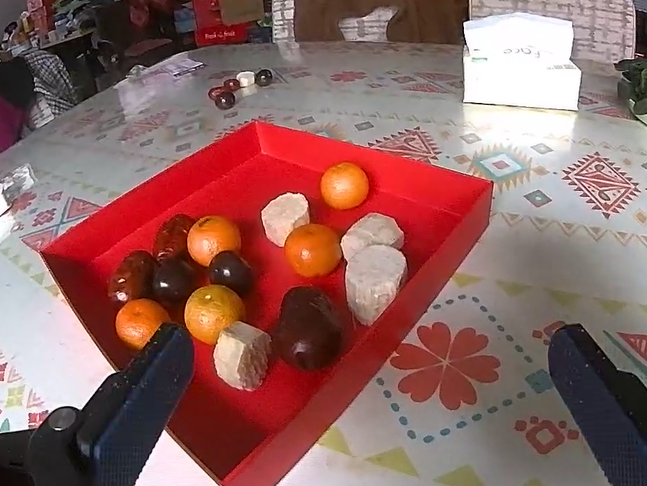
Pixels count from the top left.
The depth of the red box at (246, 438) relative to the orange fruit at (311, 250), from the camera's perspective: closer.
Considering only the image's vertical axis, the way the orange fruit at (311, 250) lies from the red box at (246, 438) is up.
Going from the orange fruit at (311, 250) to the small dark round fruit at (227, 268) in camera left/right, up/down and forward/back terms: 1.9 inches left, 0.4 inches down and 0.2 inches back.
